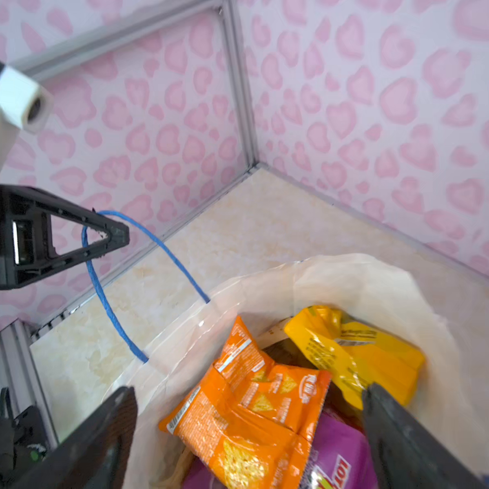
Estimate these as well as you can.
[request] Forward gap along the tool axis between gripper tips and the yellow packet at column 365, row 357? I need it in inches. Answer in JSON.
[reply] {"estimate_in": 5.1}
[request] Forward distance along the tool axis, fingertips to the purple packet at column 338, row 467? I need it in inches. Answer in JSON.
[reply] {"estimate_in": 2.6}
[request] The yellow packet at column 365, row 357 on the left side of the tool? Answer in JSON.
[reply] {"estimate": false}
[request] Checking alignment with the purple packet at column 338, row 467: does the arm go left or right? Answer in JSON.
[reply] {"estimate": "right"}
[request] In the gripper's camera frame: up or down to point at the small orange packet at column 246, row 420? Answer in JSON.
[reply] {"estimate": "down"}
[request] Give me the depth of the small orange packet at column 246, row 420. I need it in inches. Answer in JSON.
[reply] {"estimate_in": 9.8}
